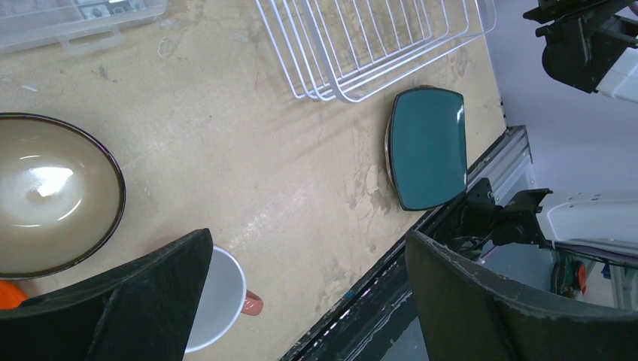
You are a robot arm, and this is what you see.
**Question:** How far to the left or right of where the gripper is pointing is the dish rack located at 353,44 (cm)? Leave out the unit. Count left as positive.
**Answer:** -4.8

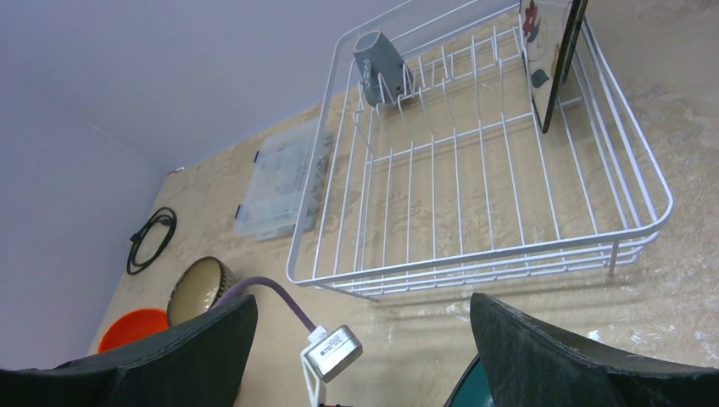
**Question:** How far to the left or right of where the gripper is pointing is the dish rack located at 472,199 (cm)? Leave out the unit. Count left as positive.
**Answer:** -13.0

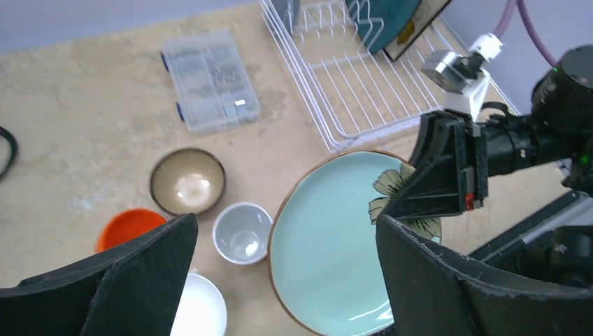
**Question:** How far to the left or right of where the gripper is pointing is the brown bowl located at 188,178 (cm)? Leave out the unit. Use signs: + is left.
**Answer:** 18.2

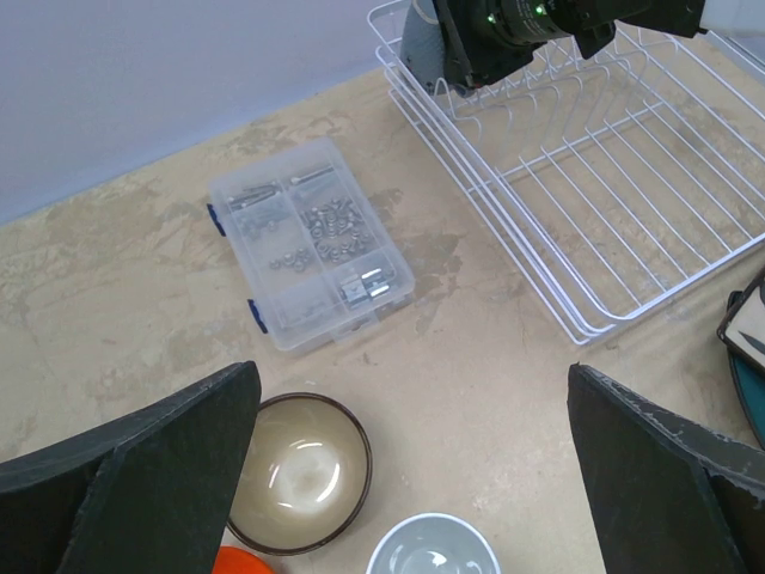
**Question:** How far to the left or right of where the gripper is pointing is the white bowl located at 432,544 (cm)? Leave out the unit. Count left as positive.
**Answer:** -0.4

